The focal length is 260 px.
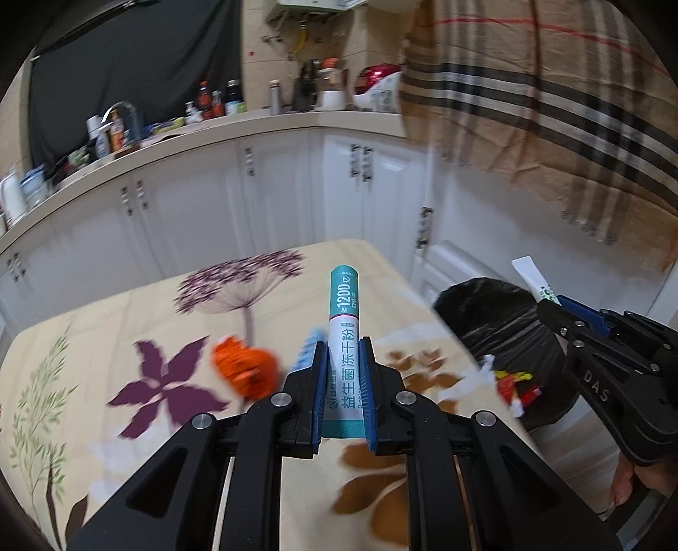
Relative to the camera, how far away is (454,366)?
200mm

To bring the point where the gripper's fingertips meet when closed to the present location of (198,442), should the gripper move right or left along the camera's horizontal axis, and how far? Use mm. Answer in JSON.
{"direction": "left", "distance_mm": 39}

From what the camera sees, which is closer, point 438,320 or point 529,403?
point 438,320

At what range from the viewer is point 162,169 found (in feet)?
2.319

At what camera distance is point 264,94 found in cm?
112.6

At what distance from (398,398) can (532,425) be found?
0.366 metres

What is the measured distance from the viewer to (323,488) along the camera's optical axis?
0.426 ft

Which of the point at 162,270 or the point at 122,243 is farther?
the point at 162,270

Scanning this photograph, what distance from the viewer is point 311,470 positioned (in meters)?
0.140

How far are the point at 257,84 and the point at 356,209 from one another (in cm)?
100.6

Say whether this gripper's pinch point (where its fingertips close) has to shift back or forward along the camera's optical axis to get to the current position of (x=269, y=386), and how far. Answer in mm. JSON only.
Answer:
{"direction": "forward", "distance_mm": 40}

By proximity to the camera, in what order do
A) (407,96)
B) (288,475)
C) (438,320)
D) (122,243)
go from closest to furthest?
(288,475), (438,320), (407,96), (122,243)

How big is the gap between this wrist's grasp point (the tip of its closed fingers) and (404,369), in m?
0.094

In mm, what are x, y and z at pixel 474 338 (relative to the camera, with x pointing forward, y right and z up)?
(427, 243, -99)

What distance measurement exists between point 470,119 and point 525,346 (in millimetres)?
415

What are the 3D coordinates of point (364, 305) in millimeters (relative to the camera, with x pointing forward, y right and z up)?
(262, 22, -21)

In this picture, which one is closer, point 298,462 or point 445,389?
point 298,462

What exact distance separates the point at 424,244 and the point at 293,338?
1.758 ft

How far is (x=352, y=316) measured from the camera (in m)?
0.124

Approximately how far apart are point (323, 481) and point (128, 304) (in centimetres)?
32.1

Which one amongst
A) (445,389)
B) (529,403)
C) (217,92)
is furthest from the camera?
(217,92)

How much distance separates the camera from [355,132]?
0.750 meters

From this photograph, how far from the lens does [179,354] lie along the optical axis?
0.211 metres

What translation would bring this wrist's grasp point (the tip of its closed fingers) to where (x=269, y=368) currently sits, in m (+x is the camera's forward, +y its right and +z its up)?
(0.041, -0.051, -0.024)

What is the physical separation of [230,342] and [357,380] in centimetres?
12.6

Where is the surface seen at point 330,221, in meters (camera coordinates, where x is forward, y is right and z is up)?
(1.157, -0.053, 0.287)

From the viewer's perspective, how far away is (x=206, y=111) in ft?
3.499
